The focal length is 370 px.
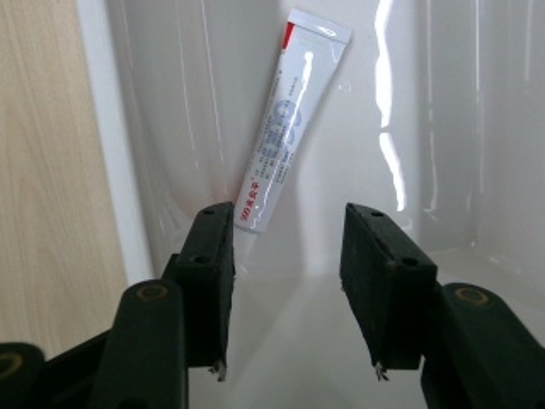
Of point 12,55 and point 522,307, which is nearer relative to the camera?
point 12,55

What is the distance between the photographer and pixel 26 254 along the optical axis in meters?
0.22

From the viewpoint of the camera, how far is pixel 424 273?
71 millimetres

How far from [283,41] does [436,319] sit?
0.18 meters

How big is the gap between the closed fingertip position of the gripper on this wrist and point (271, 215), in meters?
0.11

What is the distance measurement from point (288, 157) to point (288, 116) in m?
0.02

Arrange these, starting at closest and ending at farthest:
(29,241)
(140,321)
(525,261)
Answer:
(140,321), (29,241), (525,261)

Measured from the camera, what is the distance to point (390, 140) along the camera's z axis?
22.2 cm

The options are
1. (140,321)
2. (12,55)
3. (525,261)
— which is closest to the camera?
(140,321)

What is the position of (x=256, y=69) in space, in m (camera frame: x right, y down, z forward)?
(-0.009, -0.077, 0.210)

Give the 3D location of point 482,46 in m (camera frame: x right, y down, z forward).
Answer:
(0.119, -0.089, 0.215)

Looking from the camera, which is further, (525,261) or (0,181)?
(525,261)

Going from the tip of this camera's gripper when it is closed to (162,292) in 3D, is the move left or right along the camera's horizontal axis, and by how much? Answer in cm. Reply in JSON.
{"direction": "left", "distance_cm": 2.3}

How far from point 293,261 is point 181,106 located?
0.12m

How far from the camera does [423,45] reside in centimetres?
21.3

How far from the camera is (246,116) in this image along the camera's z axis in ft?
0.71

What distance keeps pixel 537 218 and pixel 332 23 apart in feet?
0.56

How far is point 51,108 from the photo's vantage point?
207 mm

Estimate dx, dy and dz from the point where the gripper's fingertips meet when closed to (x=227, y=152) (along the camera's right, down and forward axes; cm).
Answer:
(-2.9, -3.7, 10.7)

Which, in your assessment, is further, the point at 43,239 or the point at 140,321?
the point at 43,239

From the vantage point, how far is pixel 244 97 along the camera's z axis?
21.4 centimetres

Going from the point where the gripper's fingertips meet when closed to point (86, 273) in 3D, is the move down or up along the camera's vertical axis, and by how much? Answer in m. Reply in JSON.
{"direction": "down", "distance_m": 0.037}

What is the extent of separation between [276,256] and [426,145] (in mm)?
111

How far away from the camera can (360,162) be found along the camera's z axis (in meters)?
0.22

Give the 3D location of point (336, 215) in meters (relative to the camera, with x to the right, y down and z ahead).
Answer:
(0.038, 0.007, 0.228)

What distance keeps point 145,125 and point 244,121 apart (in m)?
0.06

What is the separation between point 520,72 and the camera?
21.9 centimetres
